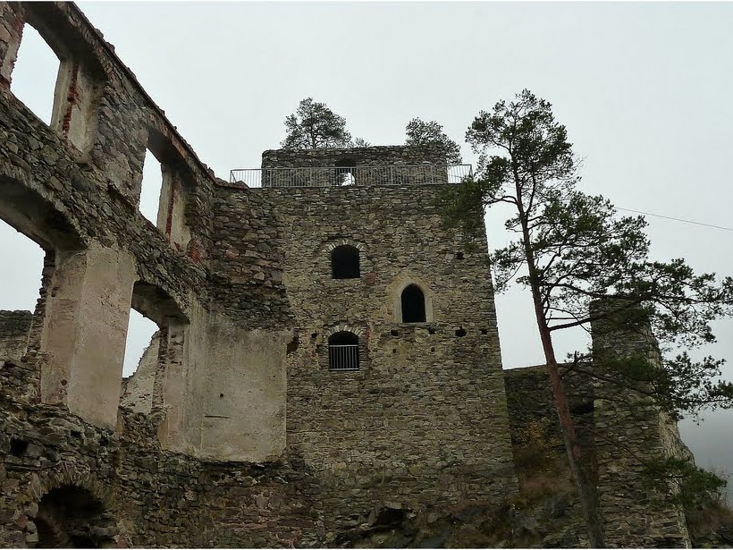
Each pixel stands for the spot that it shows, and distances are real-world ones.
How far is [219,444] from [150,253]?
3.00 meters

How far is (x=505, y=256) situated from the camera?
1140 centimetres

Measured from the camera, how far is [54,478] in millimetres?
6656

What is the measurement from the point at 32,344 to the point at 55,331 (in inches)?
10.9

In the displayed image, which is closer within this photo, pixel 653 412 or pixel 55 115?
pixel 55 115

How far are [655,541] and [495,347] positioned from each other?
18.5ft

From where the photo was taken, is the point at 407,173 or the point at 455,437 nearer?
the point at 455,437

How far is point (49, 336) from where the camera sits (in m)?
7.37

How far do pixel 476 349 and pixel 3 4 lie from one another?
12782mm

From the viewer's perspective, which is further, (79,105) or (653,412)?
(653,412)

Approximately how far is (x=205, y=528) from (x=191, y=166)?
563 cm

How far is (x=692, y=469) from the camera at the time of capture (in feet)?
32.4

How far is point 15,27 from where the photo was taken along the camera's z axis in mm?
7323

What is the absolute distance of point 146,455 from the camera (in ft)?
27.5

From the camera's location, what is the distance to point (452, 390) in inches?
649

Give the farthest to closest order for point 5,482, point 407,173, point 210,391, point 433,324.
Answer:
1. point 407,173
2. point 433,324
3. point 210,391
4. point 5,482

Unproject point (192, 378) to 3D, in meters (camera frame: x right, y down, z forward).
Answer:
(-2.57, 1.53, 9.82)

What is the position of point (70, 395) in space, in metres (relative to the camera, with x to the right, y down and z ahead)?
(-3.20, 1.30, 7.13)

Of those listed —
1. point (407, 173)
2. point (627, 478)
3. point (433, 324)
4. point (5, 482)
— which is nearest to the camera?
point (5, 482)

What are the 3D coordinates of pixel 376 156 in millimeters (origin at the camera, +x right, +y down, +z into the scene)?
(318, -3695, 20959)

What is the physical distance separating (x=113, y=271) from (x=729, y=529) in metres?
12.5

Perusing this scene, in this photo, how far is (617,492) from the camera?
45.0ft

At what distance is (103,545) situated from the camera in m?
7.31
